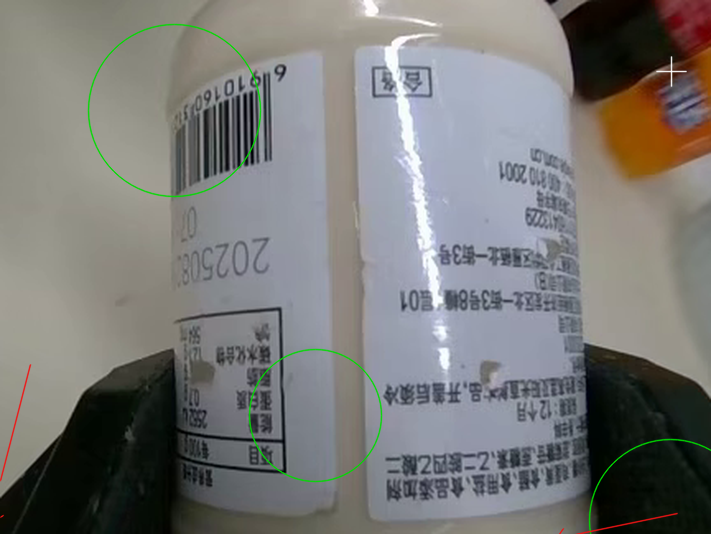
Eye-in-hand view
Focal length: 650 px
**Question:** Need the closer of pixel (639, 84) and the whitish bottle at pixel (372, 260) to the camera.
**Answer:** whitish bottle at pixel (372, 260)

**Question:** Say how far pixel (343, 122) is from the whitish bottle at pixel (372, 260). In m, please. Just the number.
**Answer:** 0.015

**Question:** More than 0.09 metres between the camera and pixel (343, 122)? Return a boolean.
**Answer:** false

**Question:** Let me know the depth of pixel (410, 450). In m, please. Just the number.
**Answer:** 0.066

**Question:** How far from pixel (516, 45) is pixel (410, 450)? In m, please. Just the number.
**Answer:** 0.050

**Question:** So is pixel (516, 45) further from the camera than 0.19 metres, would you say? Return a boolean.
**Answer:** false

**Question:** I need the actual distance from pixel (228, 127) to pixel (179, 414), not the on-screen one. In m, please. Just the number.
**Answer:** 0.036

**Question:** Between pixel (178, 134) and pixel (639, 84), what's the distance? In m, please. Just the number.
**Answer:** 0.419

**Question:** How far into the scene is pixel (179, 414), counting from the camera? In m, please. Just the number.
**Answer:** 0.079

